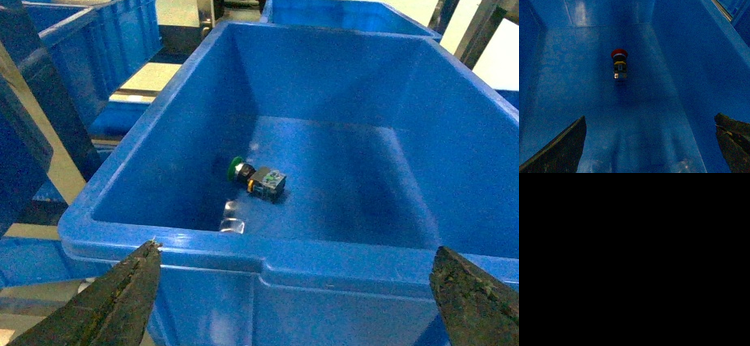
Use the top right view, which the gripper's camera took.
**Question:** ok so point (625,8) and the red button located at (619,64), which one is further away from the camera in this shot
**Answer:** Point (625,8).

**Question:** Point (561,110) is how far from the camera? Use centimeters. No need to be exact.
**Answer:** 31 centimeters.

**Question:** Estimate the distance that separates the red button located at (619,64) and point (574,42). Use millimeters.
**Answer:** 160 millimeters.

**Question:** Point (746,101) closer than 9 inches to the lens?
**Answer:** Yes.

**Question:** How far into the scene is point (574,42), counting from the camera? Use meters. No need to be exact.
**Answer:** 0.41 meters.

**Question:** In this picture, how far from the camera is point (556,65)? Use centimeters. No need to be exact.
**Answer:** 37 centimeters.

